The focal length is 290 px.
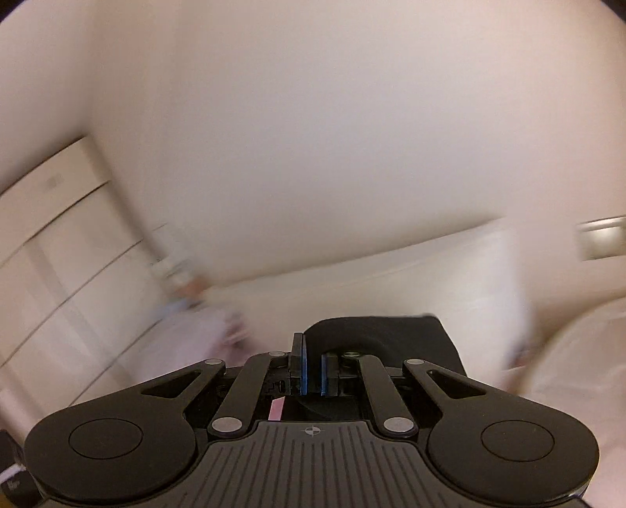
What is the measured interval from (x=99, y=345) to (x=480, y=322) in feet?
7.576

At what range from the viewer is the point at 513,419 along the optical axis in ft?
0.165

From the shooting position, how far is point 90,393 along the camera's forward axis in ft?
5.121

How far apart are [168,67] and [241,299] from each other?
2.543 ft

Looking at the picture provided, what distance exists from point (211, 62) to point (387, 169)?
48.3 cm

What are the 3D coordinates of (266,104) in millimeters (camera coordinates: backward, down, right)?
(-568, -371, -105)

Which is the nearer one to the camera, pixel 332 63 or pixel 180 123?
pixel 332 63

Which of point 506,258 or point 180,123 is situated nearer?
point 506,258

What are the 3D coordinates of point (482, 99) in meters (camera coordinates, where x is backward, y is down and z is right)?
(-0.352, -0.277, 0.273)

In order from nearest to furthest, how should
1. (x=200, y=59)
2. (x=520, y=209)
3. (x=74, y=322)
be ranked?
(x=520, y=209), (x=200, y=59), (x=74, y=322)

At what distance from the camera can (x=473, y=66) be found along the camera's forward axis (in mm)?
322

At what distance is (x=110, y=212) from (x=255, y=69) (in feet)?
6.600

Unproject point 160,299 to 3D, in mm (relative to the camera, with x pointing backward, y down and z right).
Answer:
(-2055, 228, -1196)

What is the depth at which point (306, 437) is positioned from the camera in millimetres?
54

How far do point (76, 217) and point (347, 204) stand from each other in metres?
2.198

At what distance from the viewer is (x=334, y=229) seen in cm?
71.6

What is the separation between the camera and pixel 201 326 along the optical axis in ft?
2.952

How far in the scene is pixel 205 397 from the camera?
7.0cm

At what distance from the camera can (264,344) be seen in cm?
94.8

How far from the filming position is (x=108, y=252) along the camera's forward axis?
1.830 meters

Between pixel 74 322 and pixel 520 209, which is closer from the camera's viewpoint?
pixel 520 209

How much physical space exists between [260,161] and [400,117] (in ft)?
1.238

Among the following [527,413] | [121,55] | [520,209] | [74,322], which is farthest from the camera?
[74,322]
